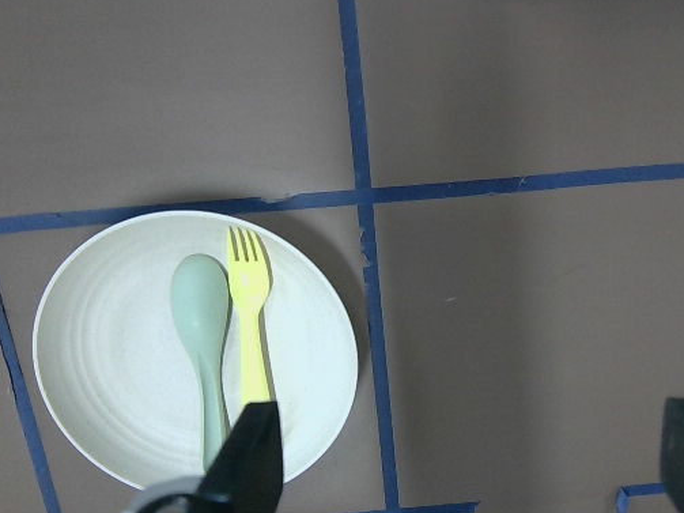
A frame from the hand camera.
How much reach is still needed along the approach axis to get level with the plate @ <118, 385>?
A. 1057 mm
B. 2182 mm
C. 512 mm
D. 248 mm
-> D
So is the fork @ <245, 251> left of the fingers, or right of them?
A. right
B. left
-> B
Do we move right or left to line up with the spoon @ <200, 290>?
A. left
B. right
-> A
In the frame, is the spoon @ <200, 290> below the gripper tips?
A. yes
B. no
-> B
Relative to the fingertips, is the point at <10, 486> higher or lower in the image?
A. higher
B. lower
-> B
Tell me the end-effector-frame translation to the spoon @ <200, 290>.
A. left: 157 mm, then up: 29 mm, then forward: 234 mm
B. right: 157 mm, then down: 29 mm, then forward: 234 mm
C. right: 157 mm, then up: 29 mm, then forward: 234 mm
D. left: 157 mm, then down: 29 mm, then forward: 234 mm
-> D
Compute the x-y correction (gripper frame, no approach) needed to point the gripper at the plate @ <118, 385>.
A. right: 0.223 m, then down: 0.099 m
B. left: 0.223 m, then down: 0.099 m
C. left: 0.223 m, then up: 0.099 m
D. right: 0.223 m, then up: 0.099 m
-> B
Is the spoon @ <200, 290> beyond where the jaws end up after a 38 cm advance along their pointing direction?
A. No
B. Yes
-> A
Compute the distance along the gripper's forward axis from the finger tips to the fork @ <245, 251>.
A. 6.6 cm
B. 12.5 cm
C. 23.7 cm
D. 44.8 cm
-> C
